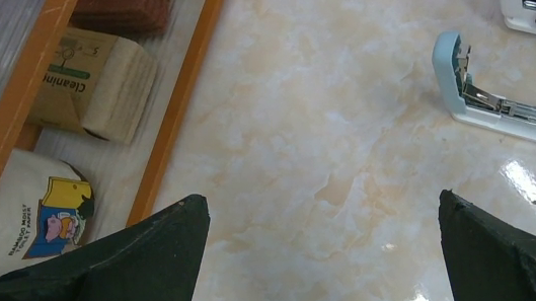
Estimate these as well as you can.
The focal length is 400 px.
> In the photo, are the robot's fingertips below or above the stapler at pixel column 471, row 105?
In the photo, the robot's fingertips are below the stapler at pixel column 471, row 105.
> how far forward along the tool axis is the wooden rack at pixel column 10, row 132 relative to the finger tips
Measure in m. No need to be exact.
Approximately 0.11 m.
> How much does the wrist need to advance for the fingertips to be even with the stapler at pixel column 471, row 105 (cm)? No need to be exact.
19 cm along the approach axis.
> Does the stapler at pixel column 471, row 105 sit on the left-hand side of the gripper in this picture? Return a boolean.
false
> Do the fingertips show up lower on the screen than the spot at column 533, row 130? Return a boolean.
True.
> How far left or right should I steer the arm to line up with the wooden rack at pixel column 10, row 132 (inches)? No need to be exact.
It comes to 9 in to the left.
